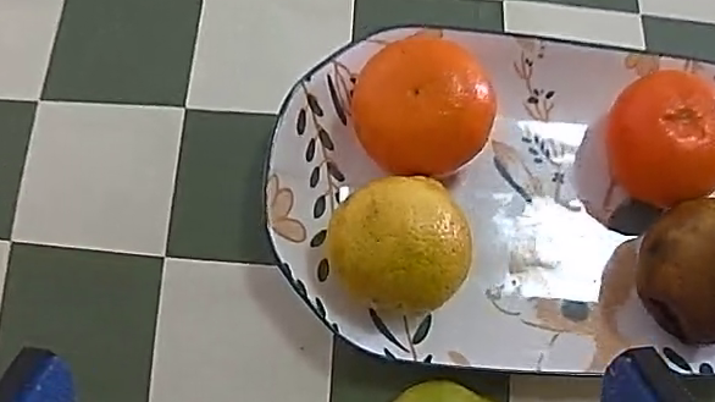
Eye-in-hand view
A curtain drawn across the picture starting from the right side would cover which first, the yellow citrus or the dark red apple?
the dark red apple
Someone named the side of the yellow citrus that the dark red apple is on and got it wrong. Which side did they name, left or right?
left
